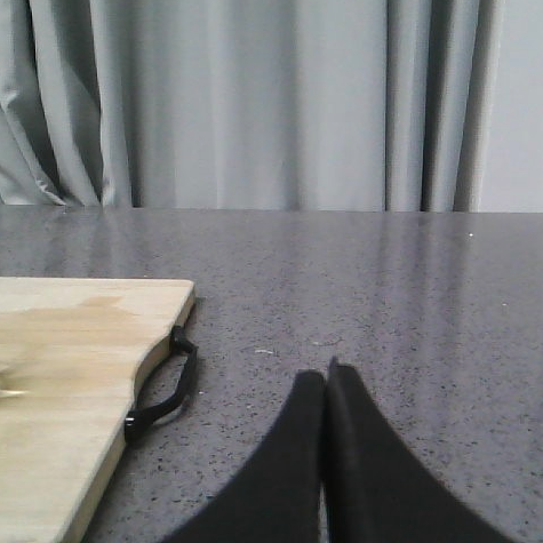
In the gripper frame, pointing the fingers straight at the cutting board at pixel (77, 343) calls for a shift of 151 mm to the left and 98 mm down.
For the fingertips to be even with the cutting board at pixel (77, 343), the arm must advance 204 mm.
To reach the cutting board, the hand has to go left.
